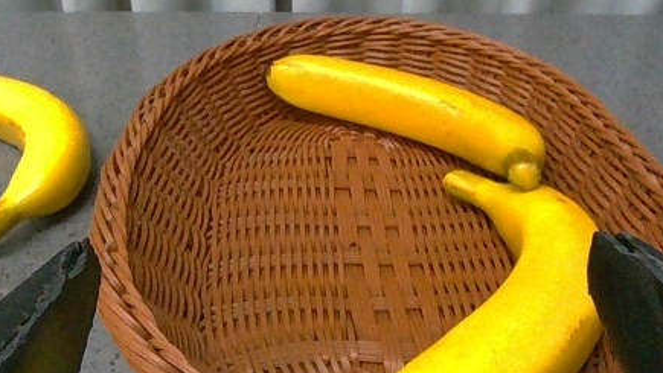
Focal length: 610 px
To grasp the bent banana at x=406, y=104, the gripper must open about 3.8 cm.
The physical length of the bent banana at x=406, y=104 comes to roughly 17.4 cm.
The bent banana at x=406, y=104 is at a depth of 37.5 cm.
